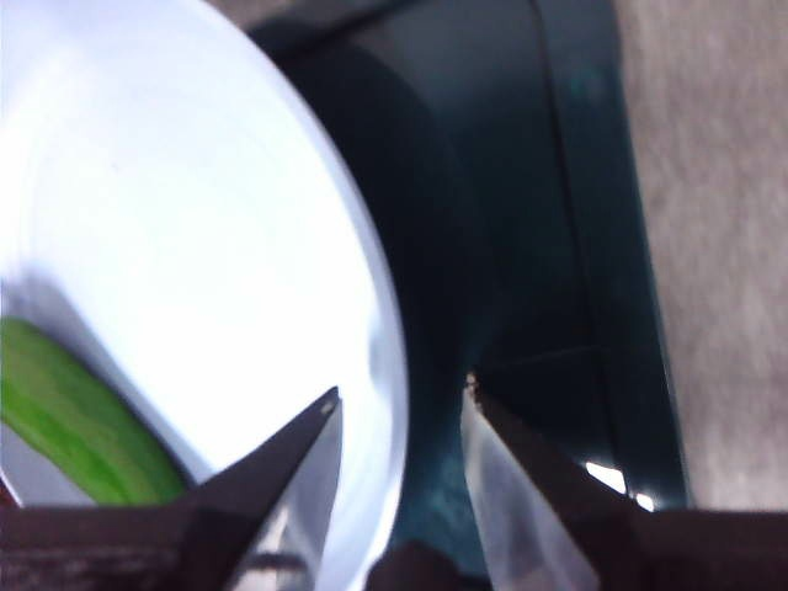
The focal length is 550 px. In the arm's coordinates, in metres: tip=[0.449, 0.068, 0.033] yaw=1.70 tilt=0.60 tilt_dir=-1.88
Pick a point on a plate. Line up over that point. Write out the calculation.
Plate: pixel (186, 246)
Where the gripper would land: (421, 391)
Offset right in the picture ≈ -0.082 m
Offset up in the picture ≈ 0.034 m
Picture right, in the arm's axes = (cos(yaw), sin(yaw)) = (cos(1.70), sin(1.70)) = (-0.129, 0.992)
Picture up, in the arm's axes = (-sin(yaw), cos(yaw)) = (-0.992, -0.129)
Move = offset right × picture right + offset up × picture up = -0.082 × (-0.129, 0.992) + 0.034 × (-0.992, -0.129) = (-0.023, -0.086) m
New position = tip + move = (0.449, 0.068) + (-0.023, -0.086) = (0.426, -0.018) m
Distance to move = √((-0.023)² + (-0.086)²) = 0.089 m
Lined up to begin with (within 0.02 m)? 0.089 ≥ 0.02, so no
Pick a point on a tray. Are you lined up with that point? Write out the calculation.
Tray: pixel (543, 246)
Where the gripper would land: (421, 391)
Offset right in the picture ≈ 0.029 m
Offset up in the picture ≈ 0.038 m
Picture right, in the arm's axes = (cos(yaw), sin(yaw)) = (cos(1.70), sin(1.70)) = (-0.129, 0.992)
Picture up, in the arm's axes = (-sin(yaw), cos(yaw)) = (-0.992, -0.129)
Move = offset right × picture right + offset up × picture up = 0.029 × (-0.129, 0.992) + 0.038 × (-0.992, -0.129) = (-0.041, 0.024) m
New position = tip + move = (0.449, 0.068) + (-0.041, 0.024) = (0.408, 0.092) m
Distance to move = √((-0.041)² + 0.024²) = 0.048 m
Lined up (within 0.02 m)? 0.048 ≥ 0.02, so no
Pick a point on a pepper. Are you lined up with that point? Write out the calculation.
Pepper: pixel (74, 425)
Where the gripper would land: (421, 391)
Offset right in the picture ≈ -0.121 m
Offset up in the picture ≈ -0.028 m
Picture right, in the arm's axes = (cos(yaw), sin(yaw)) = (cos(1.70), sin(1.70)) = (-0.129, 0.992)
Picture up, in the arm's axes = (-sin(yaw), cos(yaw)) = (-0.992, -0.129)
Move = offset right × picture right + offset up × picture up = -0.121 × (-0.129, 0.992) + (-0.028) × (-0.992, -0.129) = (0.043, -0.116) m
New position = tip + move = (0.449, 0.068) + (0.043, -0.116) = (0.492, -0.048) m
Distance to move = √(0.043² + (-0.116)²) = 0.124 m
Lined up (within 0.02 m)? 0.124 ≥ 0.02, so no
